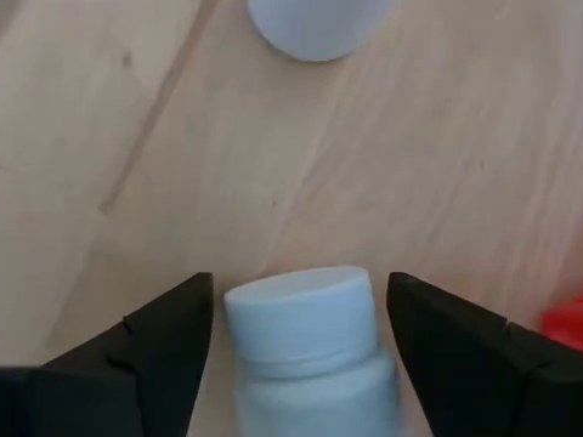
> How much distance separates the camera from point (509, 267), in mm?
Maybe 134mm.
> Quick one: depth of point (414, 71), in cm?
That's 12.9cm.
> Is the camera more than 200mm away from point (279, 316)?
No
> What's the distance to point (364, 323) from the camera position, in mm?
The camera is 94mm from point (364, 323).
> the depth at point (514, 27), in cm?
13.8cm or so.
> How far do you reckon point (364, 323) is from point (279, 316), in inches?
It's about 0.8in.
